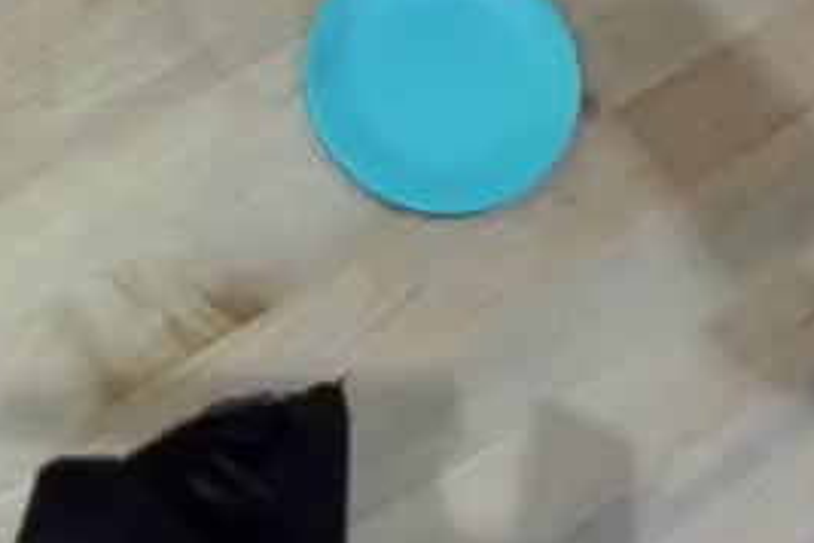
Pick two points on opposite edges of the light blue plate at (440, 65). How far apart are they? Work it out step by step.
True span: about 11.4 cm
Opposite edges: (306, 79), (580, 79)
Apparent span = 580 - 306 = 274 px
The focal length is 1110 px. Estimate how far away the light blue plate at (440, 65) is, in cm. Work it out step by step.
Distance from the camera = focal length * true span / apparent span = 1110 * 11.4 / 274 = 46.2 cm
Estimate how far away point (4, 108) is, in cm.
44.1
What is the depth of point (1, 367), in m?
0.427
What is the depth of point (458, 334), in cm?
45.1
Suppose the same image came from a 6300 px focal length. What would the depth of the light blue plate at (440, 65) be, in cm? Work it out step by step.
Distance from the camera = focal length * true span / apparent span = 6300 * 11.4 / 274 = 262.1 cm
